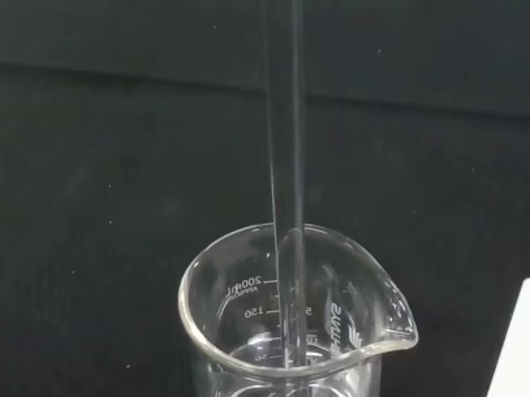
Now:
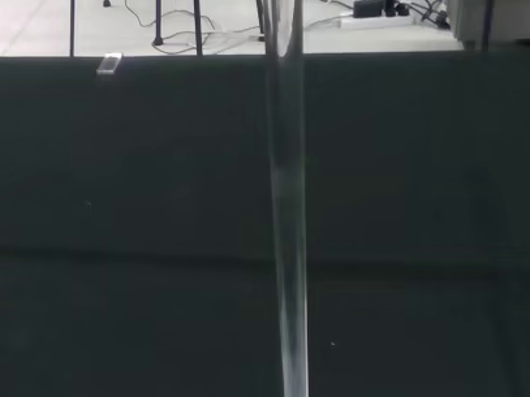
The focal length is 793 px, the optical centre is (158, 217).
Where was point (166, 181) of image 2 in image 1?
[475, 29]
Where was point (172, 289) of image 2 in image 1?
[509, 152]
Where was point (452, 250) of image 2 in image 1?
out of view
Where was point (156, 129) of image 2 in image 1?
out of view
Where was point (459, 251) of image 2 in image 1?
out of view
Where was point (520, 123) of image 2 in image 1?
out of view
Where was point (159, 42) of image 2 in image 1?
out of view
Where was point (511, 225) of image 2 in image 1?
out of view
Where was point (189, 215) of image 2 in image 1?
[515, 68]
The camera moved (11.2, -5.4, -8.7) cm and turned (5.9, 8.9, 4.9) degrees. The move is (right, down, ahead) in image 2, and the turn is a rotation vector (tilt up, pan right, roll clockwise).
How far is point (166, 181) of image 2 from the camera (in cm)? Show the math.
Match in image 1: (475, 29)
Lens distortion: small
With the camera's turn undone = (475, 29) rotated by (-5.9, -8.9, -4.9) degrees = (322, 101)
Shift in x = 322 - 166 = 156 px
Pixels from centre = 322 - 158 = 164 px
Depth = (focal length × move right - pixels from centre × move ahead) / shift = (793 × 11.2 - 164 × (-8.7)) / 156 = (8881.6 - (-1426.8)) / 156 = 10308.4 / 156 = 66.1 cm
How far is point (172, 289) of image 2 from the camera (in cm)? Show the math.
Match in image 1: (509, 152)
Lens distortion: small
With the camera's turn undone = (509, 152) rotated by (-5.9, -8.9, -4.9) degrees = (366, 212)
Shift in x = 366 - 172 = 194 px
Pixels from centre = 366 - 158 = 208 px
Depth = (focal length × move right - pixels from centre × move ahead) / shift = (793 × 11.2 - 208 × (-8.7)) / 194 = (8881.6 - (-1809.6)) / 194 = 10691.2 / 194 = 55.1 cm
